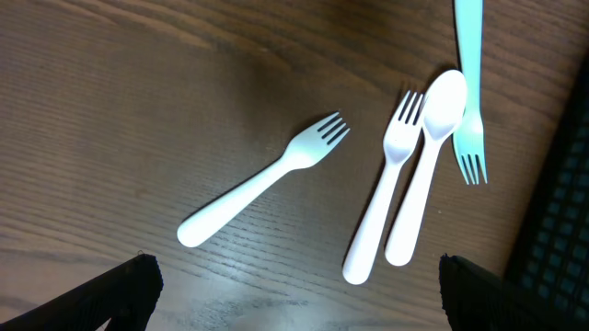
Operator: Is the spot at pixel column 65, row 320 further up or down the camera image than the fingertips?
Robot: down
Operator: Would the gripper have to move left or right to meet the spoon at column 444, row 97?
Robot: right
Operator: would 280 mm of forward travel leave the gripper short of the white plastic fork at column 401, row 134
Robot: no
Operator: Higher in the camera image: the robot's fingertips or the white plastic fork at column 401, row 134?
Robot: the white plastic fork at column 401, row 134
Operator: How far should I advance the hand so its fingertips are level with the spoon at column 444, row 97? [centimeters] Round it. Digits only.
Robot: 16
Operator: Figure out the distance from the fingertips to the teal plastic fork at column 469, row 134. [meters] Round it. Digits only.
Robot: 0.21
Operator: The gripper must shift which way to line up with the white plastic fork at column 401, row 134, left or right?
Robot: right
